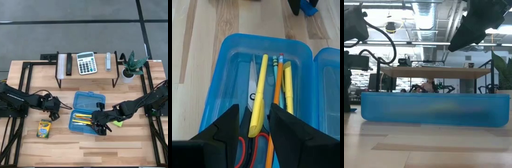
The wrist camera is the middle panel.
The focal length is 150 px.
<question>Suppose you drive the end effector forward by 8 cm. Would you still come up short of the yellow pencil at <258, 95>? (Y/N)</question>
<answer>Y.</answer>
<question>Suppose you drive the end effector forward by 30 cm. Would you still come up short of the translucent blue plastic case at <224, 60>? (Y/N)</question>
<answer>N.</answer>
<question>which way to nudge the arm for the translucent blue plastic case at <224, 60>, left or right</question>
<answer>Left.</answer>
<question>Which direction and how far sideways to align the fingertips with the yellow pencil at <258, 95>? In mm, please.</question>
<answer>Right by 16 mm.</answer>
